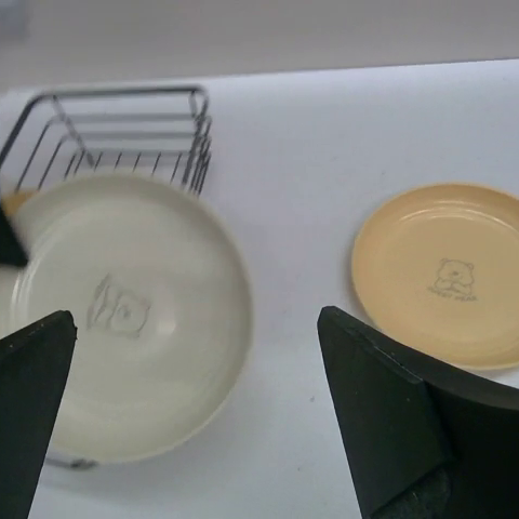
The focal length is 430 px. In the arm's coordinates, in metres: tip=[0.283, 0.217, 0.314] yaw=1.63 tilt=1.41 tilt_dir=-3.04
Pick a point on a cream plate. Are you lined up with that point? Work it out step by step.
Cream plate: pixel (130, 254)
Where the gripper would land if lowered vertically: (278, 439)
Error right in the picture ≈ -0.079 m
Error up in the picture ≈ 0.102 m
Picture right, in the arm's axes = (cos(yaw), sin(yaw)) = (cos(1.63), sin(1.63)) = (-0.059, 0.998)
Picture up, in the arm's axes = (-sin(yaw), cos(yaw)) = (-0.998, -0.059)
Move = error right · picture right + error up · picture up = -0.079 · (-0.059, 0.998) + 0.102 · (-0.998, -0.059) = (-0.097, -0.085) m
New position = tip + move = (0.283, 0.217) + (-0.097, -0.085) = (0.186, 0.132) m
Distance to move = √((-0.097)² + (-0.085)²) = 0.129 m
Lined up (within 0.02 m)? 0.129 ≥ 0.02, so no
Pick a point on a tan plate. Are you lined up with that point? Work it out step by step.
Tan plate: pixel (454, 258)
Where the gripper would land if lowered vertically: (278, 439)
Error right in the picture ≈ 0.185 m
Error up in the picture ≈ 0.152 m
Picture right, in the arm's axes = (cos(yaw), sin(yaw)) = (cos(1.63), sin(1.63)) = (-0.059, 0.998)
Picture up, in the arm's axes = (-sin(yaw), cos(yaw)) = (-0.998, -0.059)
Move = error right · picture right + error up · picture up = 0.185 · (-0.059, 0.998) + 0.152 · (-0.998, -0.059) = (-0.163, 0.176) m
New position = tip + move = (0.283, 0.217) + (-0.163, 0.176) = (0.120, 0.393) m
Distance to move = √((-0.163)² + 0.176²) = 0.240 m
Lined up (within 0.02 m)? 0.240 ≥ 0.02, so no
